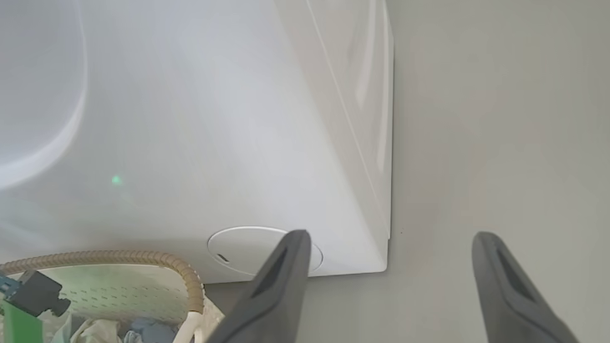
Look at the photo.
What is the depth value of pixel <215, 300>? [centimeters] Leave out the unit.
47.6
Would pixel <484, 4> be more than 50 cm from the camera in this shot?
Yes
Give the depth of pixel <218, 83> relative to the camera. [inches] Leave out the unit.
9.8
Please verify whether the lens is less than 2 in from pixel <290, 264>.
No
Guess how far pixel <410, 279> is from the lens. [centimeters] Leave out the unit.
42.7
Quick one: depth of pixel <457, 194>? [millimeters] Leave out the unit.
479
